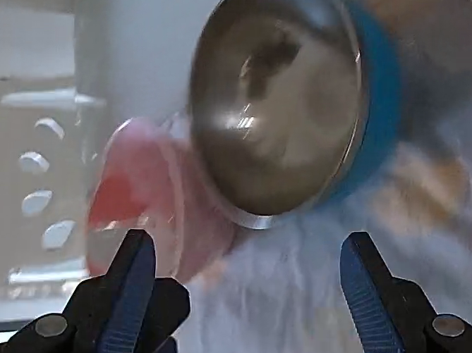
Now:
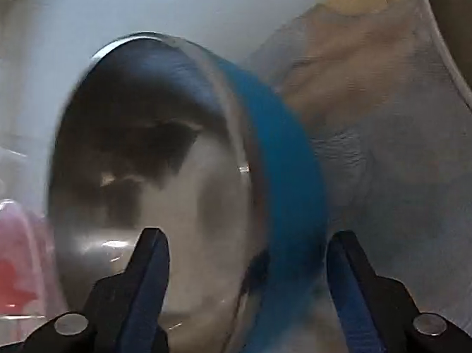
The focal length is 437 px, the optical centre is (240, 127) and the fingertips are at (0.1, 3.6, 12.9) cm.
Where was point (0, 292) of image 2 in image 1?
[117, 205]
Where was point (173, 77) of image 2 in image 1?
out of view
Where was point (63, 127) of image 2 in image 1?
[201, 41]
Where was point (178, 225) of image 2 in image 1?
[289, 106]
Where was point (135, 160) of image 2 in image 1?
[260, 59]
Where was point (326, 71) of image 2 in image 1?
out of view
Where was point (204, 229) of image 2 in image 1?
[311, 106]
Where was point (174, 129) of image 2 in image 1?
[290, 36]
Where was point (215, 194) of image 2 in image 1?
[321, 80]
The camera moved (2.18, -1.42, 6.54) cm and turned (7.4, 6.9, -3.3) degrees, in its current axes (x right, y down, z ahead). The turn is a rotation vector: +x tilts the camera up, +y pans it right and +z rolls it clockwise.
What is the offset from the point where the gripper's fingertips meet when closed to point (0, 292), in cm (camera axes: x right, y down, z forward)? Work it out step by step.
Match in image 1: (117, 205)
Lens distortion: too large to triangulate
Estimated depth ~ 25.6 cm
Right of the camera ~ -16.8 cm
Down from the camera ~ 11.5 cm
From the fingertips = (right, down, depth) - fingertips = (-16.8, 11.5, 25.6) - (0.1, 3.6, 12.9) = (-16.9, 7.9, 12.7) cm
Between the fingers? no
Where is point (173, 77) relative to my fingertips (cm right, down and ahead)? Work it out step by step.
Match in image 1: out of view, so can't triangulate
Estimated depth ~ 16.0 cm
Right of the camera = (x - centre x) * depth / focal length = (173 - 240) * 16.0 / 437 = -2.5 cm
Down from the camera = (y - centre y) * depth / focal length = (77 - 127) * 16.0 / 437 = -1.8 cm
From the fingertips = (right, down, depth) - fingertips = (-2.5, -1.8, 16.0) - (0.1, 3.6, 12.9) = (-2.6, -5.4, 3.1) cm
Between the fingers? no
